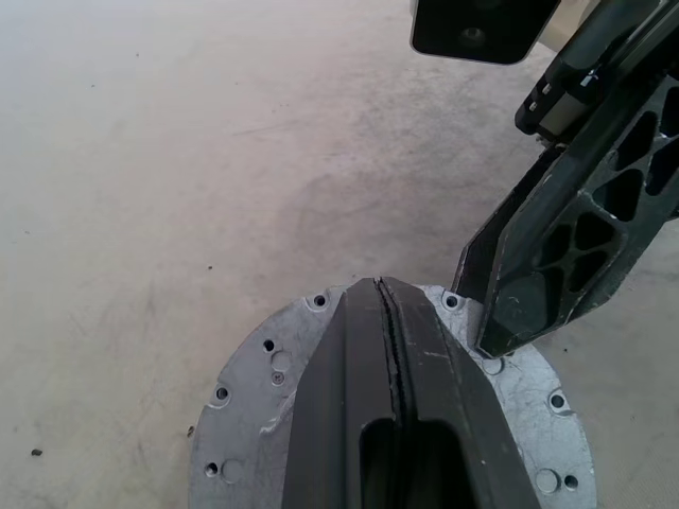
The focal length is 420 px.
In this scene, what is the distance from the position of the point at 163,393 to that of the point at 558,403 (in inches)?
5.41

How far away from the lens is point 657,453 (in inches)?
4.94

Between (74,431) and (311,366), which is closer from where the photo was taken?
(311,366)

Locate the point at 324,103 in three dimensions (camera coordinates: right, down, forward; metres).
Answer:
(-0.010, -0.100, 0.264)

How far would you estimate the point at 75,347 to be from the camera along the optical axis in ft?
0.59

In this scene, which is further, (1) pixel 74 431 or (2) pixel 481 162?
(2) pixel 481 162

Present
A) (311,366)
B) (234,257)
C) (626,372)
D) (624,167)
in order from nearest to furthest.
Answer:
1. (311,366)
2. (624,167)
3. (626,372)
4. (234,257)

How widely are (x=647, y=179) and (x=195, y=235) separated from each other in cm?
18.4

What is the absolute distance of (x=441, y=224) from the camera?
19.2cm

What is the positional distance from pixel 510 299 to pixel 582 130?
4.4 centimetres

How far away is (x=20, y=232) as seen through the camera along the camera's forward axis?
0.758 feet

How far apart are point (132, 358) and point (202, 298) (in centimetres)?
3.7

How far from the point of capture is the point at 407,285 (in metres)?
0.09

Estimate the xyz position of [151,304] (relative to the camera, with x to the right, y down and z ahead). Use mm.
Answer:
(-85, 20, 188)

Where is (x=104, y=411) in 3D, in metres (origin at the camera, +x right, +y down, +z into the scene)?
(-0.091, 0.059, 0.161)

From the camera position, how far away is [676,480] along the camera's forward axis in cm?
12.1

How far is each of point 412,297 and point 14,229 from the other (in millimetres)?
250

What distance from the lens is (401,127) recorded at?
238 mm

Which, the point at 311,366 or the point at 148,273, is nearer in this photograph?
the point at 311,366

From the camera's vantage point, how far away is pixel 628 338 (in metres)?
0.15

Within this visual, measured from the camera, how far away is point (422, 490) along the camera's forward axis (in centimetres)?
5.9

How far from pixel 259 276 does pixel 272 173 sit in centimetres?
6.8

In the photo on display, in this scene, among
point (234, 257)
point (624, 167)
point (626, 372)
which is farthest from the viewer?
point (234, 257)
